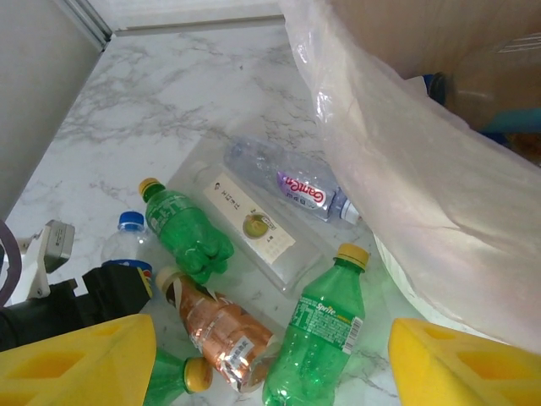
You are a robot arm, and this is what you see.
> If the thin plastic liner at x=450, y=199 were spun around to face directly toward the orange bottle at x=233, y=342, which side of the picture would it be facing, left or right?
left
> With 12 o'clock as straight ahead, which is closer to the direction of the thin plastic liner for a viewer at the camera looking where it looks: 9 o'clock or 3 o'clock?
3 o'clock
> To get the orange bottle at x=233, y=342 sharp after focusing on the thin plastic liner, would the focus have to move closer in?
no
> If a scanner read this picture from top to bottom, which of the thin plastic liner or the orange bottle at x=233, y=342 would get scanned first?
the thin plastic liner
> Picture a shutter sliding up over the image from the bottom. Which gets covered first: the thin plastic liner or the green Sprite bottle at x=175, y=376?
the green Sprite bottle
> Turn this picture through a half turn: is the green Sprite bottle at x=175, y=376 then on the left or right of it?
right
